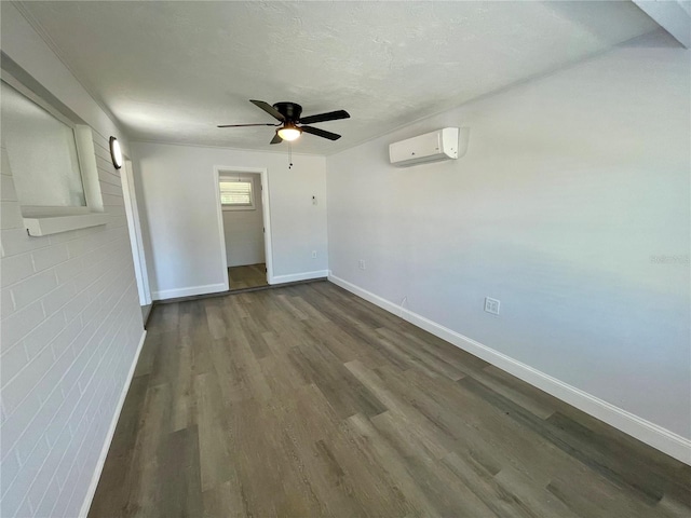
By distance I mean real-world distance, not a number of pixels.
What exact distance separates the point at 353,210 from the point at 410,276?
1.48 meters

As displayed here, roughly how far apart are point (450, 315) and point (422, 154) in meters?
1.59

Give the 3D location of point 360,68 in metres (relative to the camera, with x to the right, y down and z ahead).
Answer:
(0.09, -1.22, 1.79)

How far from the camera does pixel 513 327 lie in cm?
227

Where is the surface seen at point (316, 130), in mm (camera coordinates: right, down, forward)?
(-253, -1141, 2473)

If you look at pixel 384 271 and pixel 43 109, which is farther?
pixel 384 271

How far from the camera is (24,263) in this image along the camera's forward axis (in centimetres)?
105

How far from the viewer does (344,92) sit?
2158 millimetres

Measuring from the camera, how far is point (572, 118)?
1784 millimetres

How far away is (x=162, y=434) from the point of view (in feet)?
5.65

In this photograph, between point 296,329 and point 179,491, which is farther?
point 296,329

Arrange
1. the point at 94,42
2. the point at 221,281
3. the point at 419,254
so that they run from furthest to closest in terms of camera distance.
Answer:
the point at 221,281 > the point at 419,254 > the point at 94,42

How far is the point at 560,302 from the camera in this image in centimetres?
196

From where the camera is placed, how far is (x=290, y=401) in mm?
2004

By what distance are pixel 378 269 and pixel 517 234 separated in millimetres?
1896

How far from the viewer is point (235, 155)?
4.20m

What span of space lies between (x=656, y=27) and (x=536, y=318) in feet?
5.78

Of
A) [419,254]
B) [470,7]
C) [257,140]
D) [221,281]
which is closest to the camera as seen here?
[470,7]

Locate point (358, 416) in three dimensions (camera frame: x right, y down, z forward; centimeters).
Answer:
(9, 105, 187)

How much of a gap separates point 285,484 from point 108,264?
1.93 m

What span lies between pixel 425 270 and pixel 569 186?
1469 millimetres

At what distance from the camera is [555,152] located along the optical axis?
188cm

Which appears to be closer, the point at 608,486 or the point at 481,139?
the point at 608,486
